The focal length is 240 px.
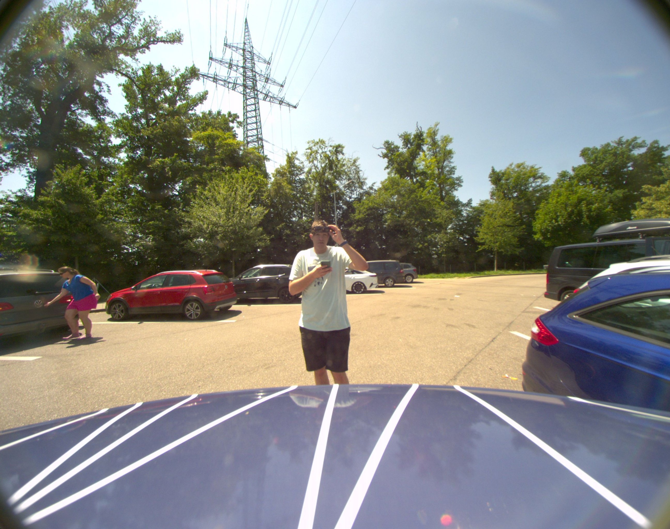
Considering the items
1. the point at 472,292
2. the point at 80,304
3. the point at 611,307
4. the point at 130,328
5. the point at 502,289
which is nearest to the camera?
the point at 611,307

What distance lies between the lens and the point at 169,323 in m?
7.21

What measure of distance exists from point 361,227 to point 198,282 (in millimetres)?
24799

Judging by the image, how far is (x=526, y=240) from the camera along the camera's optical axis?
3582 cm

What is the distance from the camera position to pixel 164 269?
65.0ft

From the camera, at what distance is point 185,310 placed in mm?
6763

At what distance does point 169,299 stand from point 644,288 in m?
9.73

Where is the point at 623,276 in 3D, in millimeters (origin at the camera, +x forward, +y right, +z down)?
(3386, 4132, 134)

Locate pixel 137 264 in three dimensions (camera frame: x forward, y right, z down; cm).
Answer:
(1860, -1569, -17)

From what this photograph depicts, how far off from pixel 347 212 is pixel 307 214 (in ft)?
16.7

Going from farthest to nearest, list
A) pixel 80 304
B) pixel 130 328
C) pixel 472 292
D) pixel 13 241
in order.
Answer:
1. pixel 13 241
2. pixel 472 292
3. pixel 130 328
4. pixel 80 304

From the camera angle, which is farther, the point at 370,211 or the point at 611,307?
the point at 370,211

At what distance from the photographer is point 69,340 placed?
5278 millimetres

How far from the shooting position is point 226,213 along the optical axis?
55.5ft

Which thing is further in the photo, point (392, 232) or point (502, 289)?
point (392, 232)

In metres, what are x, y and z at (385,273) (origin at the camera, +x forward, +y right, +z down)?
(14.59, 3.06, 0.38)

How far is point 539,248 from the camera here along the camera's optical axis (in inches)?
1410

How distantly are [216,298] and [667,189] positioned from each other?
79.8ft

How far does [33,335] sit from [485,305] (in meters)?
12.4

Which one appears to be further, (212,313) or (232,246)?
(232,246)

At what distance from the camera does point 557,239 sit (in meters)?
25.4

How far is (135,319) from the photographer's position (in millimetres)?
7899

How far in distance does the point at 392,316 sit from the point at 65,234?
15654 millimetres
